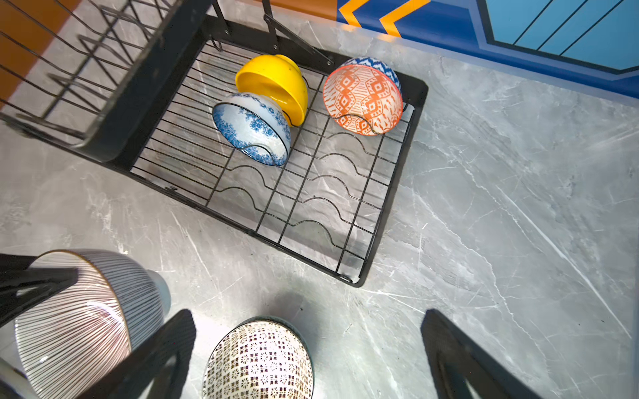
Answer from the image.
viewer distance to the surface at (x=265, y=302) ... 331 mm
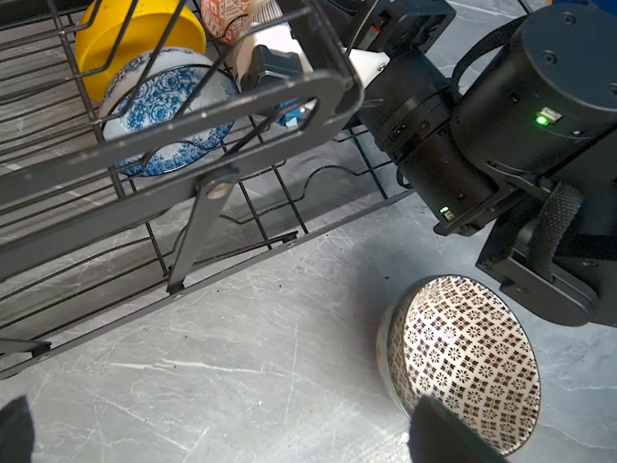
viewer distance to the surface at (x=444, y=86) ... 268 mm
